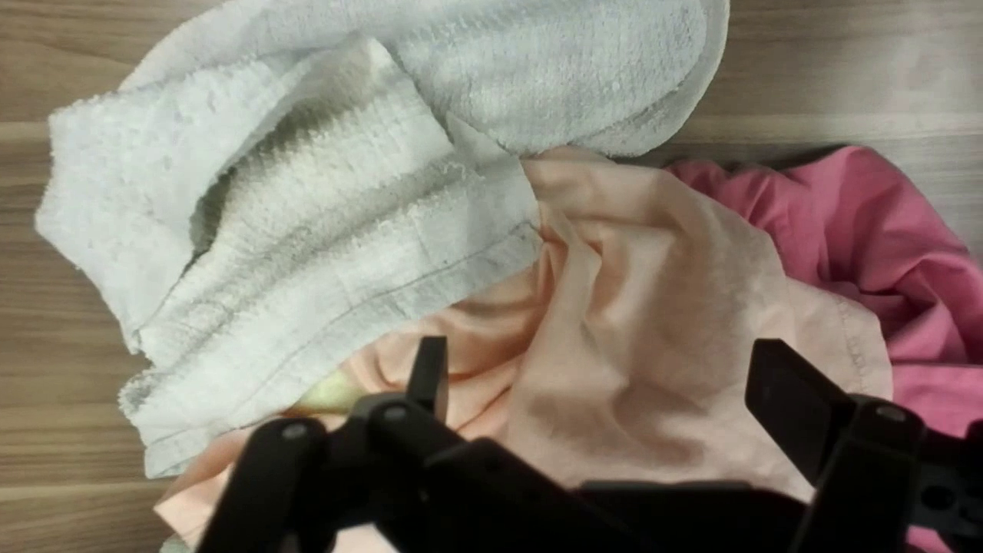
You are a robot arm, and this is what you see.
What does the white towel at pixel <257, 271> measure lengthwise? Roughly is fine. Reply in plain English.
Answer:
Looks like 16 centimetres.
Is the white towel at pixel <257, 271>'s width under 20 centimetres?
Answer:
Yes
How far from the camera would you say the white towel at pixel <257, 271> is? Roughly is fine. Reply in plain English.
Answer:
The camera is 21 centimetres from the white towel at pixel <257, 271>.
